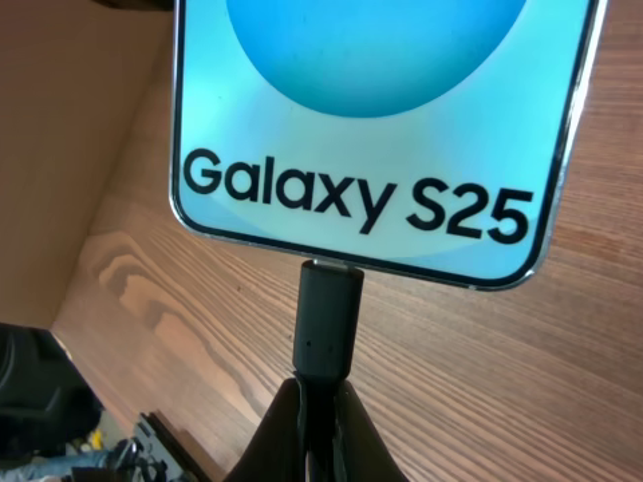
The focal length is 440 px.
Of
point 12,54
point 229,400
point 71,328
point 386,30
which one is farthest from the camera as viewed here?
point 71,328

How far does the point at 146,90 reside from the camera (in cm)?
81.9

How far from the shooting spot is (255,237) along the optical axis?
3.04 inches

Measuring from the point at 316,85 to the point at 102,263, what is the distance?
793 millimetres

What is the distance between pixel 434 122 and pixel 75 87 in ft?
2.764

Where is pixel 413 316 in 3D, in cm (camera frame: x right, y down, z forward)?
(7.9, 6.5, 37.4)

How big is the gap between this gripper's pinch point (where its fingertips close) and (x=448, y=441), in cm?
28.1

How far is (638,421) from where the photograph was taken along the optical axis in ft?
0.873

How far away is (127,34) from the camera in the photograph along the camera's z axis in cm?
76.7

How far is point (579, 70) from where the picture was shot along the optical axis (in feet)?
0.198

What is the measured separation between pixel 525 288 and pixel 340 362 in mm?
283

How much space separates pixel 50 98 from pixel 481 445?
801mm

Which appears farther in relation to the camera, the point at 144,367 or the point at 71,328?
the point at 71,328

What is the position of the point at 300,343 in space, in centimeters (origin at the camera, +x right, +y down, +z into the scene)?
(-0.4, 2.0, 8.6)

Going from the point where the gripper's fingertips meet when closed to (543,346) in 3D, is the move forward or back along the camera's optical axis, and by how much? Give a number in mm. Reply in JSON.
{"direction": "forward", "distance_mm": 213}

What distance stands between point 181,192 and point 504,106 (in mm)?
56

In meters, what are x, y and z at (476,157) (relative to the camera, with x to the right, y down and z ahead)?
(0.023, -0.013, 0.066)

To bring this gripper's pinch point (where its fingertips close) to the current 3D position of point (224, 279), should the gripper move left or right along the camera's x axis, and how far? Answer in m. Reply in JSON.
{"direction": "left", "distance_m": 0.120}

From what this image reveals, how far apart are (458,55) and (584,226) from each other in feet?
0.984

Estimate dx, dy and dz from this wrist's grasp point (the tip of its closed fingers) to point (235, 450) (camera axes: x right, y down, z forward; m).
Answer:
(-0.091, 0.189, 0.366)

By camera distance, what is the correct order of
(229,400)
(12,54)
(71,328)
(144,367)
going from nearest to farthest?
1. (229,400)
2. (144,367)
3. (12,54)
4. (71,328)

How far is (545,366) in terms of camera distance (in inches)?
11.95

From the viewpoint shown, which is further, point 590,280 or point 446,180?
point 590,280

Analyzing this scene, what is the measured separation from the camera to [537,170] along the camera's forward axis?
0.209 ft

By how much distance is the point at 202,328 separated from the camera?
54.4 cm

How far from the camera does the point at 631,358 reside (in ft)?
0.904

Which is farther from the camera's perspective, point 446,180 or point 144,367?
point 144,367
